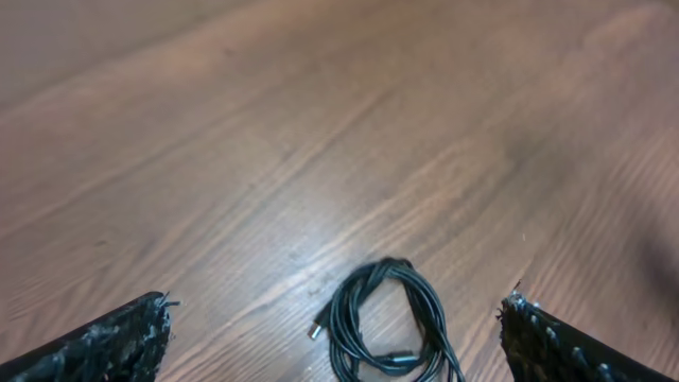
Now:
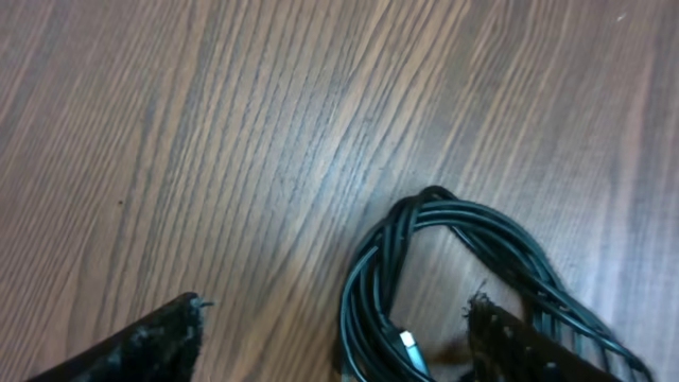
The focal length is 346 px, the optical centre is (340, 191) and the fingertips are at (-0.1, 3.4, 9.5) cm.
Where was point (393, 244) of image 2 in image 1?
[375, 276]
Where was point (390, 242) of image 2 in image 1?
[375, 275]
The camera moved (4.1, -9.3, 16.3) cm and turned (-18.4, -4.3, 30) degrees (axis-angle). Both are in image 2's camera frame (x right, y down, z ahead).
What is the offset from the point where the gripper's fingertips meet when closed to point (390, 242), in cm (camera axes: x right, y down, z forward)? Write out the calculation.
Match in image 1: (375, 275)
Lens distortion: small
Without the rotation = (375, 275) rotated by (18.4, 4.3, -30) degrees = (409, 132)
Shift in y = 132 - 242 = -110 px
Pixels from centre = 132 - 191 = -59 px
Depth = (focal length · move down - pixels from centre · move ahead) / shift = (346 · (-9.3) - (-59) · 16.3) / (-110) = (-3217.8 - (-961.7)) / (-110) = -2256.1 / (-110) = 20.5 cm
Right of the camera = (x - centre x) · depth / focal length = (390 - 340) · 20.5 / 346 = 3.0 cm
Down from the camera = (y - centre y) · depth / focal length = (242 - 191) · 20.5 / 346 = 3.0 cm
From the fingertips = (right, down, depth) - fingertips = (3.0, 3.0, 20.5) - (-0.1, 3.4, 9.5) = (3.1, -0.4, 11.0) cm
Between the fingers? no
